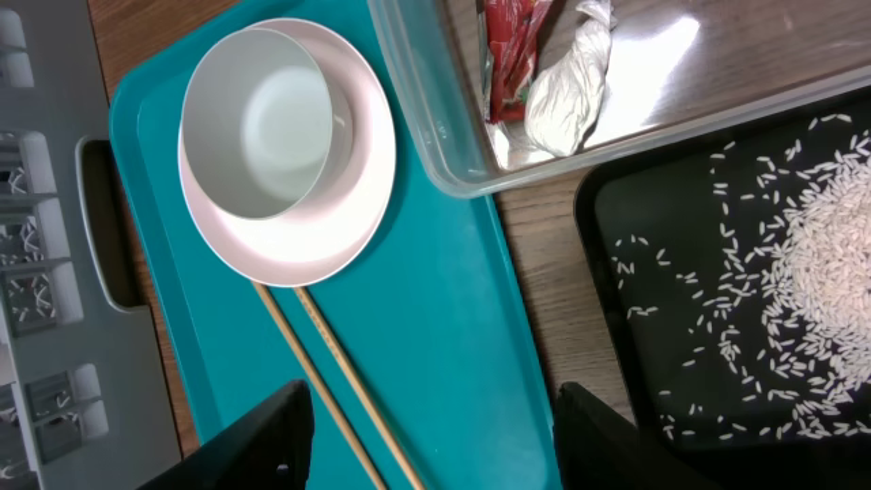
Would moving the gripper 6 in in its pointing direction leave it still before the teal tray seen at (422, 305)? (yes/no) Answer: yes
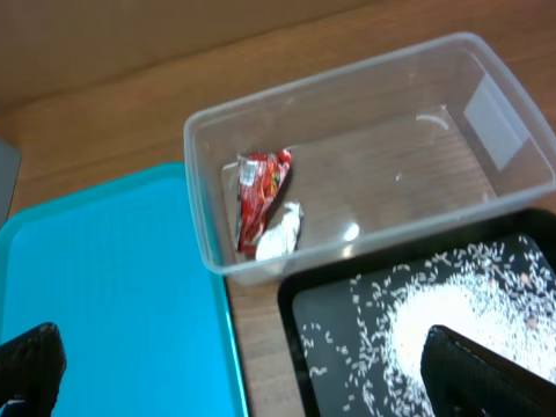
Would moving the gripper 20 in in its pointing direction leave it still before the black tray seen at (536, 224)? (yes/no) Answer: no
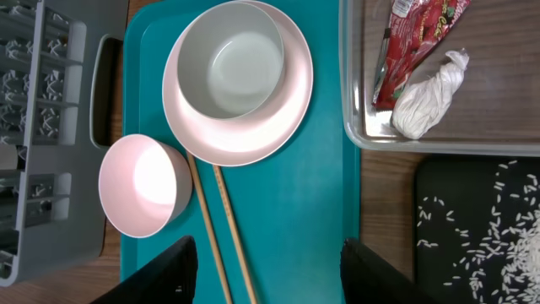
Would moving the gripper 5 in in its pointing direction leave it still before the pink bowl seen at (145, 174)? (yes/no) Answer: yes
